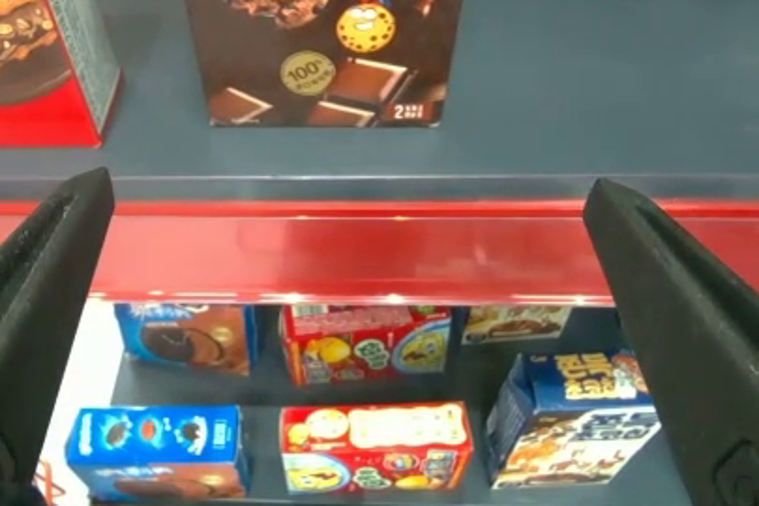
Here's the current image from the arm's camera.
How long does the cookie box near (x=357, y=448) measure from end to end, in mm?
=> 148 mm or so.
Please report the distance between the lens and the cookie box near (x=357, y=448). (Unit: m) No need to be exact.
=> Roughly 0.48 m from the viewpoint.
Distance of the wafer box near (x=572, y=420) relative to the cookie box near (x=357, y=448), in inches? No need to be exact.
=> My estimate is 6 in.
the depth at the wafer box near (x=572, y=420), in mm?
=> 436 mm or so.
